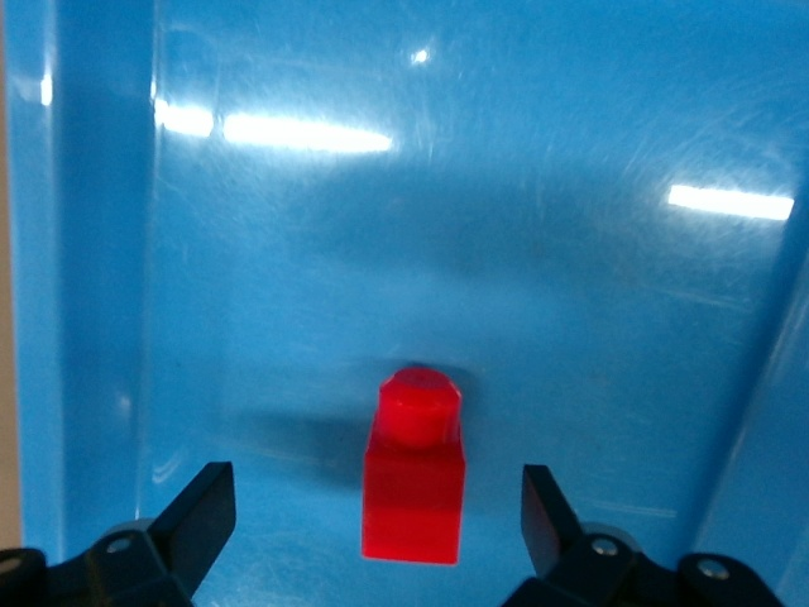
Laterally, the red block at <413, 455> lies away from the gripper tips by 1.2 centimeters right.
